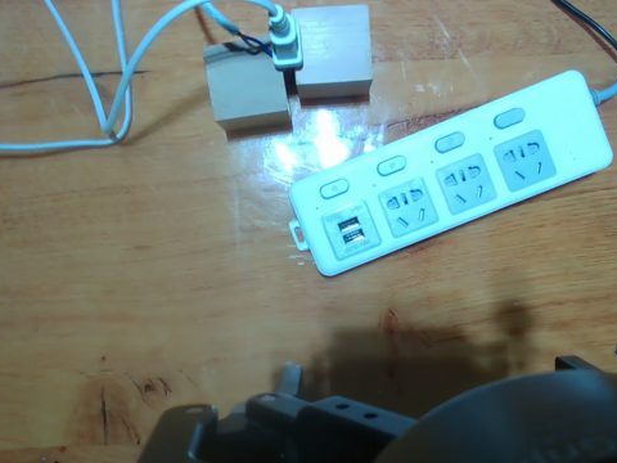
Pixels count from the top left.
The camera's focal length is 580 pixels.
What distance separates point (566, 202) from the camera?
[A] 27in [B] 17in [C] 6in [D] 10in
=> [B] 17in
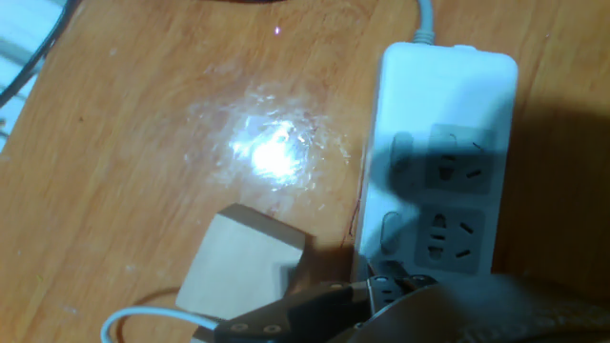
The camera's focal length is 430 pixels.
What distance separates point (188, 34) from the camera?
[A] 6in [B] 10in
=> [B] 10in
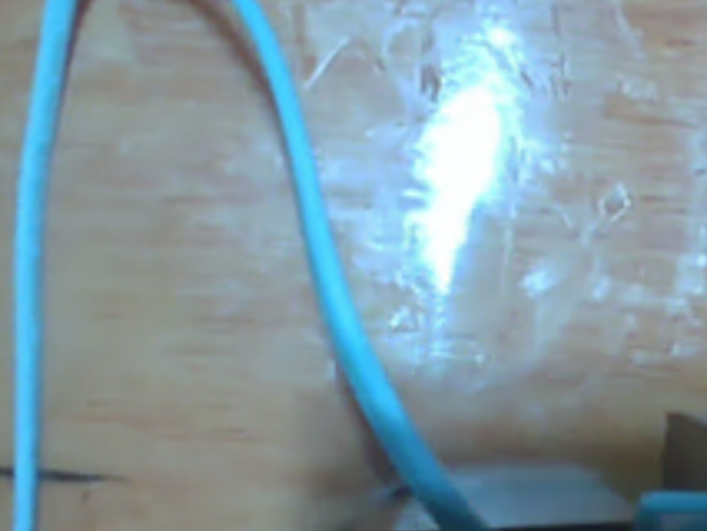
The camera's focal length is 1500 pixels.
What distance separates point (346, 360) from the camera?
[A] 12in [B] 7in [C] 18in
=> [A] 12in
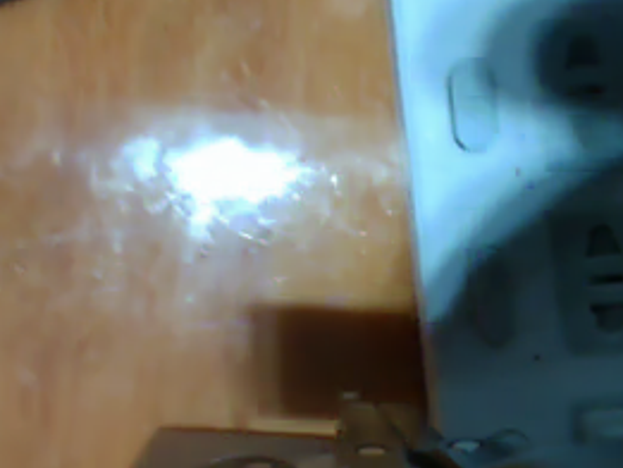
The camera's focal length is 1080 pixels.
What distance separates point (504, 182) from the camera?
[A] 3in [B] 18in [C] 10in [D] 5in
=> [C] 10in
